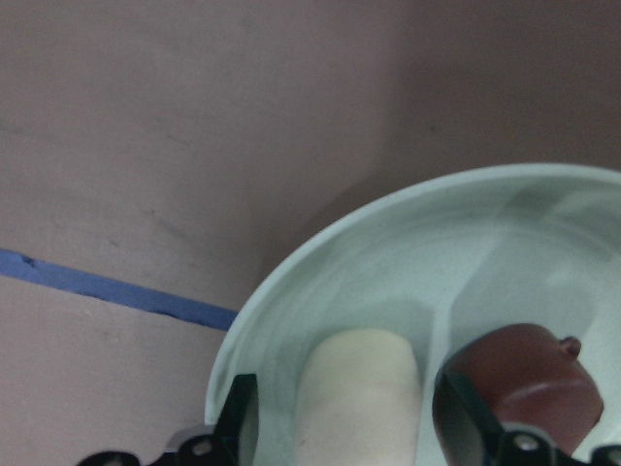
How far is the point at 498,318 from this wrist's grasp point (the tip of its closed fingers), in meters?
0.063

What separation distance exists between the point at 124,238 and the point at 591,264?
164 millimetres

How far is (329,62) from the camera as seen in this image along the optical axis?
13.3 centimetres

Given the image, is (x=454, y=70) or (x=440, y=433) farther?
(x=440, y=433)

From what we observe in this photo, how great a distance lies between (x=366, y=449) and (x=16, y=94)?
15.4 centimetres

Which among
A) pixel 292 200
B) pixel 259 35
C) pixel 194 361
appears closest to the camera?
pixel 259 35

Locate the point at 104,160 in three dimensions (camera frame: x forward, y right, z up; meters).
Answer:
(0.143, -0.067, 0.023)

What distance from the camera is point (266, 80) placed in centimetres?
13.5

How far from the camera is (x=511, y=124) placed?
0.141 metres

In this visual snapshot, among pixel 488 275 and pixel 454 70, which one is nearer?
pixel 454 70

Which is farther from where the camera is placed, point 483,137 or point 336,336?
point 336,336

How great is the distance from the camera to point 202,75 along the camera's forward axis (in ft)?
0.438

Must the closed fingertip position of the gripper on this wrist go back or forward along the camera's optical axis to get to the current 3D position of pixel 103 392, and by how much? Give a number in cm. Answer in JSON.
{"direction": "forward", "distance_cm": 2.2}

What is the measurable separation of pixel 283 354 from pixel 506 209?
95mm

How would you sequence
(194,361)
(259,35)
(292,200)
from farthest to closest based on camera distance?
(194,361)
(292,200)
(259,35)

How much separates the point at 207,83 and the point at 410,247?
0.276 feet

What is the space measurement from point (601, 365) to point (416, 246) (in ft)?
0.317

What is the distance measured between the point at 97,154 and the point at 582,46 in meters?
0.152

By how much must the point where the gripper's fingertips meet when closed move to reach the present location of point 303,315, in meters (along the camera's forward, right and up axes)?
(0.002, -0.016, 0.028)

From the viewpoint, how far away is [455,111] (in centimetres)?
13.9

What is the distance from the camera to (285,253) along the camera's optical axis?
15.8cm

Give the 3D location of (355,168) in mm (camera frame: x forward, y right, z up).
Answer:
(146, 13, 21)

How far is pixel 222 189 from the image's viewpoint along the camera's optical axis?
5.83 inches

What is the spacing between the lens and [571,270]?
0.160 meters

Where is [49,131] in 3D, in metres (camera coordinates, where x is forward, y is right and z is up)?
(0.139, -0.083, 0.031)

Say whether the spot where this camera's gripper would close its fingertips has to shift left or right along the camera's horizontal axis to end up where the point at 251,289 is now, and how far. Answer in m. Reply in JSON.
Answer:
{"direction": "left", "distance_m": 0.035}

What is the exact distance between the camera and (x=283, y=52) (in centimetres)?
13.1
